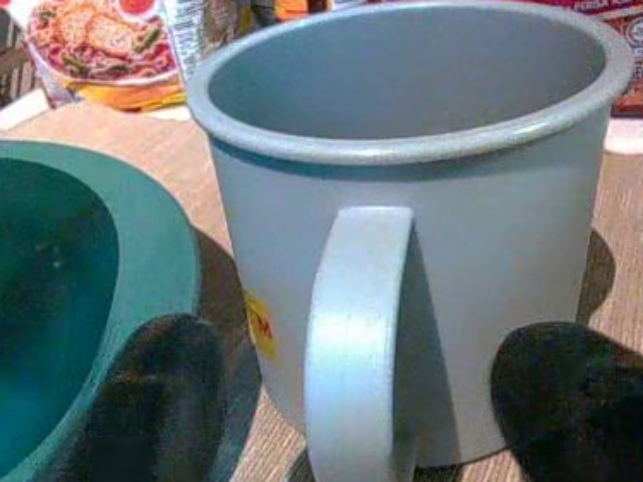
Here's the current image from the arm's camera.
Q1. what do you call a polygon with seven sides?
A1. A seven-sided polygon is called a heptagon.

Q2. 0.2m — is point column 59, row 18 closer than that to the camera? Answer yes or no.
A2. No.

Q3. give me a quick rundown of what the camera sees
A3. A mug stands on a wood-look surface with its handle facing the camera, and two dark gripper fingers reach in from the bottom. Part of a teal container shows at the left edge. Colourful food packaging, including one with a noodle dish pictured on it, sits in the background.

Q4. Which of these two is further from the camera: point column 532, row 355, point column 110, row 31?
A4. Point column 110, row 31.

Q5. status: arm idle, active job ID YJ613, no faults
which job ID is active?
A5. The active job ID is YJ613.

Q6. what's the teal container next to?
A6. the mug

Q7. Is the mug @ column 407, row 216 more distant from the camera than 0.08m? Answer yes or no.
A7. Yes.

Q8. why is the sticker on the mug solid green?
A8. It isn't green, the sticker on the mug is yellow with some red on it.

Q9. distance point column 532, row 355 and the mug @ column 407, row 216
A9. Approximately 0.028m.

